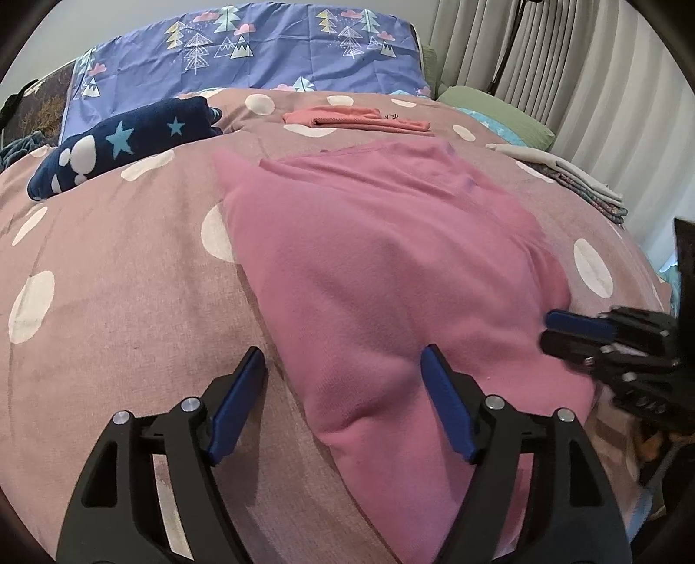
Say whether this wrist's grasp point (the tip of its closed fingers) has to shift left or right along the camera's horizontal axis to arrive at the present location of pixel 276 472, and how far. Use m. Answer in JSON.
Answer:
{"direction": "left", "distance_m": 0.024}

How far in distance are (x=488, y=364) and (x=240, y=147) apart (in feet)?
0.89

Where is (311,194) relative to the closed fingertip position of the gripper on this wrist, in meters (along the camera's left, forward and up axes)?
(0.017, 0.003, 0.080)

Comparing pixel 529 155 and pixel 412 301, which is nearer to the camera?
pixel 412 301

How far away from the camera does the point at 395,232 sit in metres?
0.13

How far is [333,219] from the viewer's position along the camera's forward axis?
4.76 inches

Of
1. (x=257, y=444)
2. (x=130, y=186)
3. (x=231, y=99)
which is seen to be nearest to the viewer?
(x=257, y=444)

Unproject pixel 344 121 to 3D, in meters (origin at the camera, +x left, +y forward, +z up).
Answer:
(-0.001, 0.300, 0.207)

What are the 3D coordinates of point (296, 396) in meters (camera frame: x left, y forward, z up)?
(0.019, 0.097, -0.046)

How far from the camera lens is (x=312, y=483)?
0.249ft

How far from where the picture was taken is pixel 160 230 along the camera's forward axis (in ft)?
0.46

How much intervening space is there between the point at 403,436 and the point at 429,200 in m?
0.14

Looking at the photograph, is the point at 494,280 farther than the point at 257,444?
Yes

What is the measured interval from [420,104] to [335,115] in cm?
33.7

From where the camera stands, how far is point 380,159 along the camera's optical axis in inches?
7.61

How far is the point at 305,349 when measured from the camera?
9.4 cm

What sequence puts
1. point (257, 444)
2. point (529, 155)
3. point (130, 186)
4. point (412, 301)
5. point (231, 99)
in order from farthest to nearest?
point (231, 99)
point (529, 155)
point (130, 186)
point (412, 301)
point (257, 444)

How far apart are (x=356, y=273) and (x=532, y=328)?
111mm

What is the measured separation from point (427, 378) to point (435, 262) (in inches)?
2.18

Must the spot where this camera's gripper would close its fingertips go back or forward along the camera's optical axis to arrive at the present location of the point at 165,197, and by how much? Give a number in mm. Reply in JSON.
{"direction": "forward", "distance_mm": 34}

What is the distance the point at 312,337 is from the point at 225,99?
61.6 centimetres

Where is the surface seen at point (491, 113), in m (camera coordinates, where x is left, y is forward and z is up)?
(-0.581, 0.762, 0.654)

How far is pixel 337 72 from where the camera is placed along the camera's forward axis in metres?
0.78

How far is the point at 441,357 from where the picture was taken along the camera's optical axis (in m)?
0.10

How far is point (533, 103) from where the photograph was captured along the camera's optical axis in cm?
72.0

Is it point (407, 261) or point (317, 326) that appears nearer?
point (317, 326)

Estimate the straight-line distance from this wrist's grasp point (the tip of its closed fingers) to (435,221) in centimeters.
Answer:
8.8
